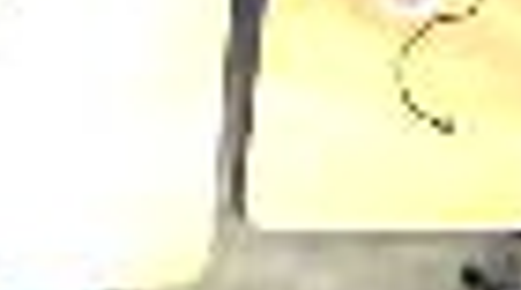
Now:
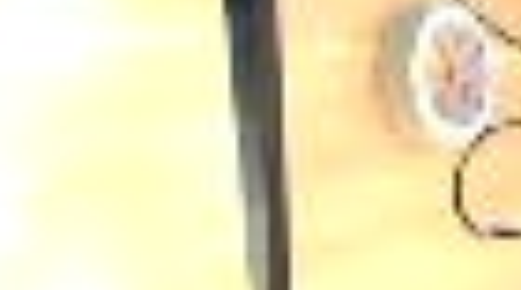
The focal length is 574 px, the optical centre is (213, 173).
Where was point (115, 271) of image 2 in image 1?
out of view
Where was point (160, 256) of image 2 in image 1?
out of view
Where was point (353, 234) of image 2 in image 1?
[310, 65]
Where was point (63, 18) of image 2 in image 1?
out of view
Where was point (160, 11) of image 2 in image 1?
out of view
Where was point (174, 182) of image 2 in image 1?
out of view
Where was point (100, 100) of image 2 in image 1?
out of view
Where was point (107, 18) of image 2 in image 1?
out of view
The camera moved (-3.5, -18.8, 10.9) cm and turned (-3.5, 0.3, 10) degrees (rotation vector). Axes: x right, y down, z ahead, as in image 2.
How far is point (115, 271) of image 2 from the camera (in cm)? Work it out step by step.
Match in image 1: out of view, so can't triangulate
Estimated depth ~ 28.4 cm
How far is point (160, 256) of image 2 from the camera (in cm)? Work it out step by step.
Match in image 1: out of view, so can't triangulate
Estimated depth ~ 29.5 cm
